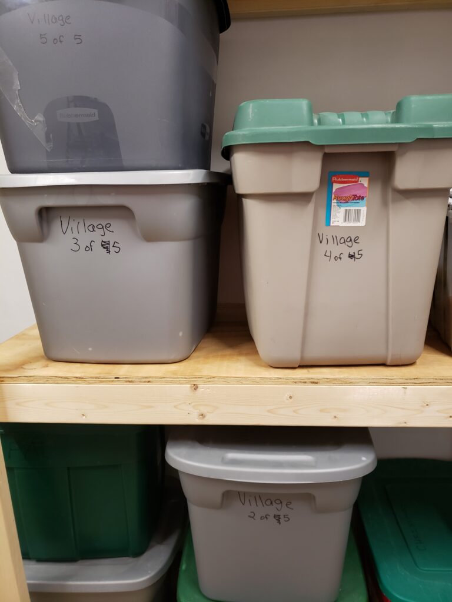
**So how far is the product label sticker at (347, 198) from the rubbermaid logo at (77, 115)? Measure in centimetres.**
51.5 centimetres

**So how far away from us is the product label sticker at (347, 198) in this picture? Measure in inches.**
39.0 inches

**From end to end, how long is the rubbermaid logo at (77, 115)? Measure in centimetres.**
7.6 centimetres

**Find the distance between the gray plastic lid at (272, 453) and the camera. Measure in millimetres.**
1115 millimetres

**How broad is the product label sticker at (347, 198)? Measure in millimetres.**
72 millimetres

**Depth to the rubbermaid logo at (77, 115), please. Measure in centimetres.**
101.6 centimetres

